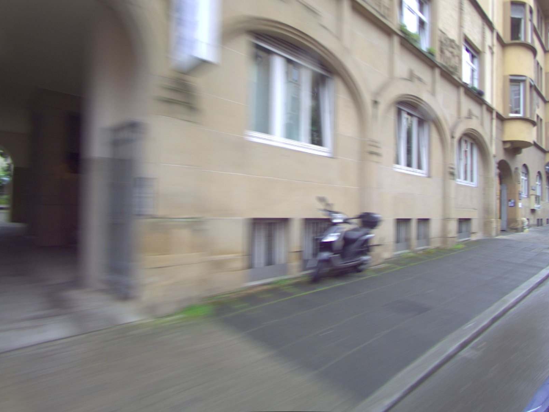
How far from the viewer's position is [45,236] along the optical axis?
8363mm

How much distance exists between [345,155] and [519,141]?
506 inches

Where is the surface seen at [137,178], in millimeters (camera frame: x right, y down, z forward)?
(-1670, -329, 4261)

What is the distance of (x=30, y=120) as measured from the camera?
9651 mm

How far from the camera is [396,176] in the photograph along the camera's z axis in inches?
317

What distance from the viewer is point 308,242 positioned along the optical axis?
5963 millimetres

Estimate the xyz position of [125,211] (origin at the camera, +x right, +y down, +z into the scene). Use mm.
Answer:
(-1886, 63, 4419)

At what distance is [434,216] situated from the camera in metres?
9.52

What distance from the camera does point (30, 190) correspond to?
968 cm

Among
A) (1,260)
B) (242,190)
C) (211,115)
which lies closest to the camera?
(211,115)

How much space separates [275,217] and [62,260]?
438 centimetres

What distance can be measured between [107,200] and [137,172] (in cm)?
91

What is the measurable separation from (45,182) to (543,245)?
47.4ft

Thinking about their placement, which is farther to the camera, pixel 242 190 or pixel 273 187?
pixel 273 187

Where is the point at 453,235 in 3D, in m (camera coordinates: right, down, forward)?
(5.37, 0.83, 9.96)

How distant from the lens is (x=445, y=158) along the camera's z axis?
32.9ft

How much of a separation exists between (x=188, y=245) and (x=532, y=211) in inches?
802

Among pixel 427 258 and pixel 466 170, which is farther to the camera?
pixel 466 170

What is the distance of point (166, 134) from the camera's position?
4.07m

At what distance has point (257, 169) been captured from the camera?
205 inches

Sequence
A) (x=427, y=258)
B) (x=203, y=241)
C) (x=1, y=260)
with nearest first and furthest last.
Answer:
(x=203, y=241) → (x=1, y=260) → (x=427, y=258)

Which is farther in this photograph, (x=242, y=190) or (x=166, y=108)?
(x=242, y=190)

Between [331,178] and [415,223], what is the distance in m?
3.59
